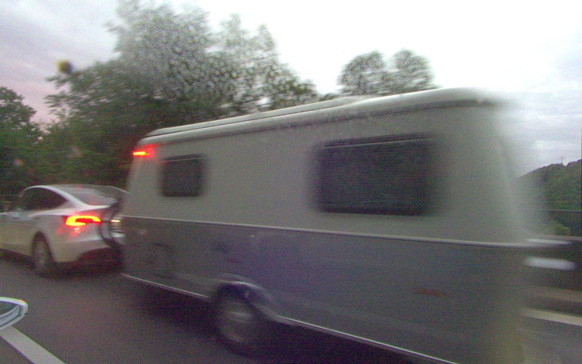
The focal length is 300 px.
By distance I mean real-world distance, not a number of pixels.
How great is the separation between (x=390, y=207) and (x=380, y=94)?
0.86m

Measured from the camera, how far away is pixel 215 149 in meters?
2.91

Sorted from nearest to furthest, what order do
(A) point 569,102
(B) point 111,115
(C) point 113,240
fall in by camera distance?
(A) point 569,102 → (C) point 113,240 → (B) point 111,115

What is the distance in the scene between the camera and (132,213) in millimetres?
4441

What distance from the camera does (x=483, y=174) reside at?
70.9 inches

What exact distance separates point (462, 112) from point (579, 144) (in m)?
0.58

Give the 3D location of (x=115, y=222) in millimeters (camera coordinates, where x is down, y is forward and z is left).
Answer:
(535, 4727, 2791)

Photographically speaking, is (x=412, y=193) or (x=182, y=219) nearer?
(x=412, y=193)

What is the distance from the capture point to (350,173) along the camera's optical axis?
85.3 inches

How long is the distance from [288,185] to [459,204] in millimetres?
1224

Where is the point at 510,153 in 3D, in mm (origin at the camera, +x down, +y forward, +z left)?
(-188, 1733, -1277)

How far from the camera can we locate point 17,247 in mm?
5925

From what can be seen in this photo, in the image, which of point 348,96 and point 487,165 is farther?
point 348,96

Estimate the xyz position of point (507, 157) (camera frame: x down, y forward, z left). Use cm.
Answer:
(-17, 174, -127)

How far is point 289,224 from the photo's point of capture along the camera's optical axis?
2.37m

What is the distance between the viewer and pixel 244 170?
9.05 feet

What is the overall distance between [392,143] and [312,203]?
28.3 inches

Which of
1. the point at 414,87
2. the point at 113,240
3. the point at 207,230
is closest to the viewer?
the point at 414,87

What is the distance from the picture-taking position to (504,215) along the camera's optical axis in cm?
163

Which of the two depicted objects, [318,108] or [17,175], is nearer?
[318,108]

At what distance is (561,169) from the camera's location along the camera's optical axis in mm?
1566

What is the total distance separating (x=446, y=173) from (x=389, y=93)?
2.36 ft

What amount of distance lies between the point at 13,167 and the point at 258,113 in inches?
1856
